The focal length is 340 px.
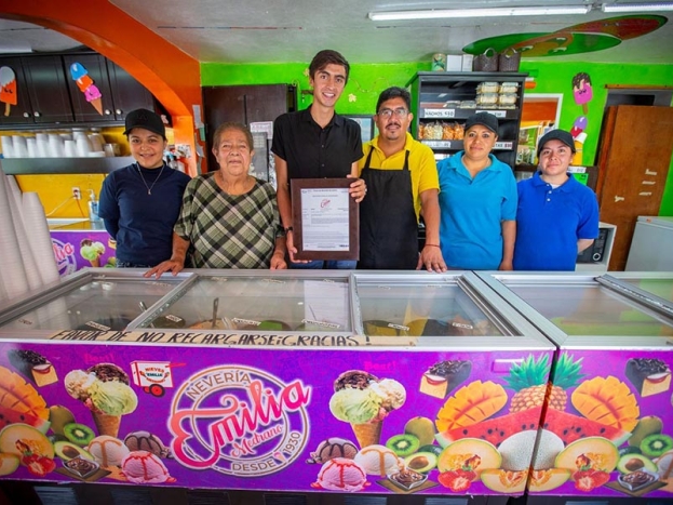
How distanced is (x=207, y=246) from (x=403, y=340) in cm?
112

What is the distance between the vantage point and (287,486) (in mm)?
998

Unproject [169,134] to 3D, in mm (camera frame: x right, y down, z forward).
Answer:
(-2194, -1542, 4441)

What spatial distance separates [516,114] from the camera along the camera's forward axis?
4020 mm

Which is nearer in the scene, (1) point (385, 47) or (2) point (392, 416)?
(2) point (392, 416)

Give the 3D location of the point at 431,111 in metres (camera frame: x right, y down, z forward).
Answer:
(1.15, -1.70, 4.10)

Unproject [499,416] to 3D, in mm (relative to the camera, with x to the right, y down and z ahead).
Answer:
(442, 445, 916)

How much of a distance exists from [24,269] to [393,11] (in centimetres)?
334

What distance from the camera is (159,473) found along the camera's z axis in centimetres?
100

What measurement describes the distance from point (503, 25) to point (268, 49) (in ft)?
8.61

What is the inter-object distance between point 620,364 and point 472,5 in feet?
10.8

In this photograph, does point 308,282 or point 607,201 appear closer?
point 308,282

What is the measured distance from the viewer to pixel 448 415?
0.91 m

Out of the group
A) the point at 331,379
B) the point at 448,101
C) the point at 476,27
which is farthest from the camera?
the point at 448,101

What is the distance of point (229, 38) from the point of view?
3774 millimetres

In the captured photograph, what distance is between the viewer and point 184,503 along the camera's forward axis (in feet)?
3.46

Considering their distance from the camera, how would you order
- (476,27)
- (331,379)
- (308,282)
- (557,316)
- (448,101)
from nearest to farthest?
1. (331,379)
2. (557,316)
3. (308,282)
4. (476,27)
5. (448,101)

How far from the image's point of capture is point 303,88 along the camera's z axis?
4739 millimetres

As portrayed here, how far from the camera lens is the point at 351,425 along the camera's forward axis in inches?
36.4

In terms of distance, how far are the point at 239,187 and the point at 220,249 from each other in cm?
31

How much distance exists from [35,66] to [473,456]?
18.2 feet

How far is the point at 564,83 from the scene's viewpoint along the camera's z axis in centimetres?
453
